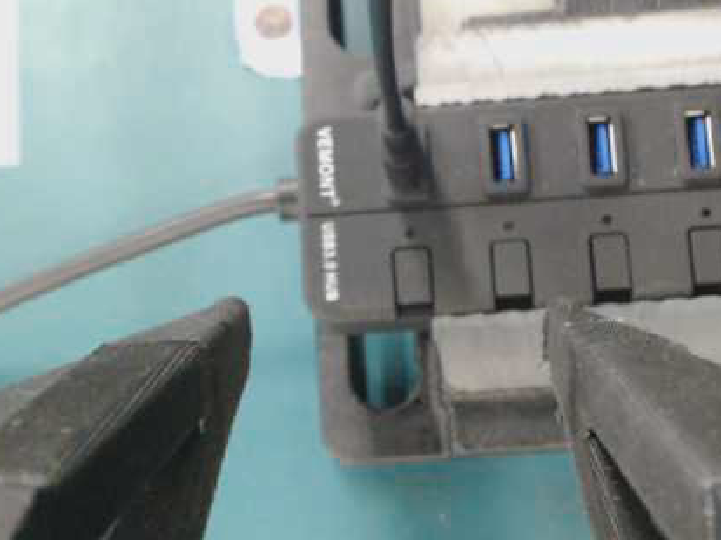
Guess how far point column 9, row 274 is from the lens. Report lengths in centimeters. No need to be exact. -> Close to 30 centimeters.
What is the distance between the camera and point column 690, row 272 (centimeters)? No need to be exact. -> Maybe 23 centimeters.
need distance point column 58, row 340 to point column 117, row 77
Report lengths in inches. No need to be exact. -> Best guess: 3 inches.
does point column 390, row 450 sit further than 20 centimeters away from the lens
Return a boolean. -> True
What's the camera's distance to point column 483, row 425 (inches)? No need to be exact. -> Maybe 9 inches.
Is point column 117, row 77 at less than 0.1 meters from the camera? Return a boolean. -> False
